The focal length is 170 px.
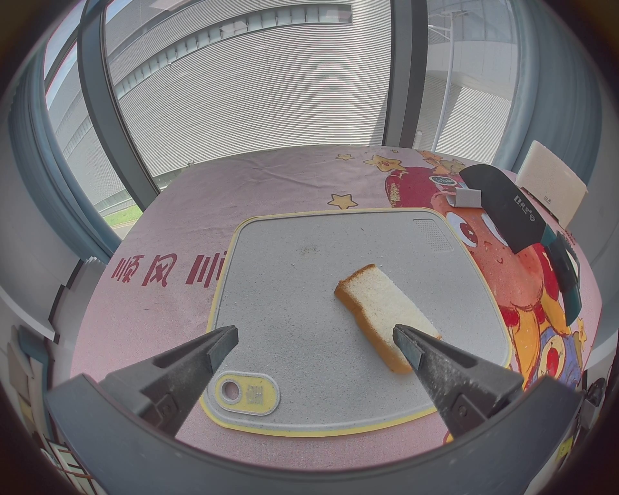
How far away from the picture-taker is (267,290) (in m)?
0.135

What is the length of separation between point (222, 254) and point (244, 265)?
0.037 meters

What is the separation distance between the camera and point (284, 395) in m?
0.085

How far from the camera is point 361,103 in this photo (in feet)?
1.816

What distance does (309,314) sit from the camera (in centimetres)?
12.0

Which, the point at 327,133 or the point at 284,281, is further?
the point at 327,133

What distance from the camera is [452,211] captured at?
194 mm

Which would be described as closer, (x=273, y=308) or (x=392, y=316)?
(x=392, y=316)

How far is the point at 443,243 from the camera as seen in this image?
0.154m

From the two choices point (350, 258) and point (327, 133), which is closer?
point (350, 258)

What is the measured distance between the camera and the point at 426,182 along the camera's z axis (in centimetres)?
24.6

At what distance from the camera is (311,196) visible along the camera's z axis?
225 millimetres

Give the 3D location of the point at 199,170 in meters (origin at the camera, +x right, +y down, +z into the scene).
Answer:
(-0.274, -0.193, 0.350)

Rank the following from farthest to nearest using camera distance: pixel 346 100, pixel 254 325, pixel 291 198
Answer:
pixel 346 100 → pixel 291 198 → pixel 254 325

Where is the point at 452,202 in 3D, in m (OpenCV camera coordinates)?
(0.220, -0.070, 0.204)

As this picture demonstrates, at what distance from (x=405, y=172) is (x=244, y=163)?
1.082ft

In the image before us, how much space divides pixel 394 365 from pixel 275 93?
848 mm

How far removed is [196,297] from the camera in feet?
0.449

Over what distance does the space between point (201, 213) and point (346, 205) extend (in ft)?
0.686

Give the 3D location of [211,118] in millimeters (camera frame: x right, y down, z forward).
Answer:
(-450, -596, 587)

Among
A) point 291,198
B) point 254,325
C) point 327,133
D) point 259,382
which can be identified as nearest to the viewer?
point 259,382

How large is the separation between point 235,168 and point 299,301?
0.326 metres

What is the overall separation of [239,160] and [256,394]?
1.407ft
